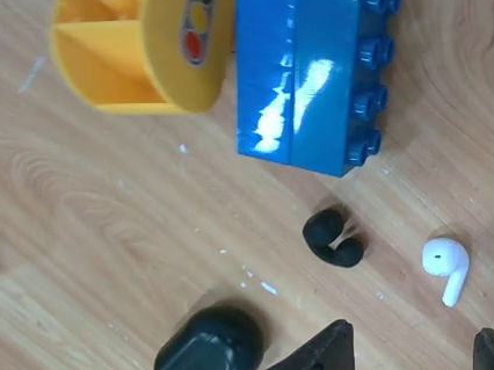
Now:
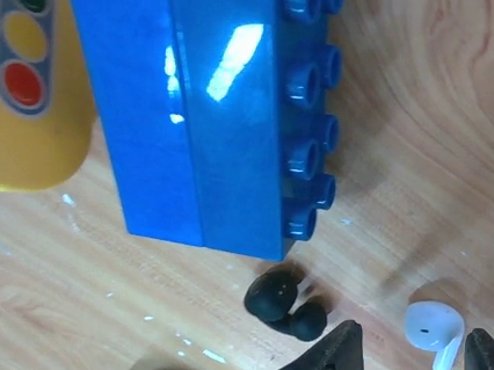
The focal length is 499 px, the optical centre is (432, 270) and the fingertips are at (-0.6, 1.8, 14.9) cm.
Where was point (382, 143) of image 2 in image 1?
[416, 110]
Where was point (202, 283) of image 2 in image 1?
[270, 221]
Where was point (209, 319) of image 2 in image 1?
[270, 253]
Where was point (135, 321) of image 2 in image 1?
[211, 254]
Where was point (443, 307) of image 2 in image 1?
[453, 244]
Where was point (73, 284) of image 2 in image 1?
[170, 220]
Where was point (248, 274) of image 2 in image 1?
[307, 214]
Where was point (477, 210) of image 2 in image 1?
[482, 164]
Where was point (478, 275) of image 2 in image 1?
[481, 219]
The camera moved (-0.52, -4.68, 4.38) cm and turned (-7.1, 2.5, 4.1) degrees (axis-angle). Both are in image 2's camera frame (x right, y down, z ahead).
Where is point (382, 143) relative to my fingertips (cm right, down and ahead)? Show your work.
Same point in image 1: (416, 110)
Lens distortion: small
With the camera's turn undone = (416, 110) rotated by (7.1, -2.5, -4.1) degrees = (379, 41)
Disparity in y = 41 - 143 = -102 px
Pixels from centre = 41 - 270 = -229 px
Depth = (focal length * move down - pixels from centre * move ahead) / disparity = (499 * (-4.68) - (-229) * 4.38) / (-102) = (-2335.32 - (-1003.02)) / (-102) = -1332.3 / (-102) = 13.1 cm
Right of the camera = (x - centre x) * depth / focal length = (382 - 432) * 13.1 / 499 = -1.3 cm
Down from the camera = (y - centre y) * depth / focal length = (143 - 270) * 13.1 / 499 = -3.3 cm
Offset = (right, down, depth) - fingertips = (-1.3, -3.3, 13.1) - (-0.6, 1.8, 14.9) = (-0.7, -5.1, -1.8) cm
Between the fingers? no
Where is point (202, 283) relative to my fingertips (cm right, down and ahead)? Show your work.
Same point in image 1: (270, 221)
Lens distortion: small
With the camera's turn undone = (270, 221) rotated by (7.1, -2.5, -4.1) degrees = (237, 169)
Disparity in y = 169 - 283 = -114 px
Pixels from centre = 169 - 270 = -101 px
Depth = (focal length * move down - pixels from centre * move ahead) / disparity = (499 * (-4.68) - (-101) * 4.38) / (-114) = (-2335.32 - (-442.38)) / (-114) = -1892.94 / (-114) = 16.6 cm
Right of the camera = (x - centre x) * depth / focal length = (202 - 432) * 16.6 / 499 = -7.7 cm
Down from the camera = (y - centre y) * depth / focal length = (283 - 270) * 16.6 / 499 = 0.4 cm
Offset = (right, down, depth) - fingertips = (-7.7, 0.4, 16.6) - (-0.6, 1.8, 14.9) = (-7.1, -1.4, 1.7) cm
Between the fingers? no
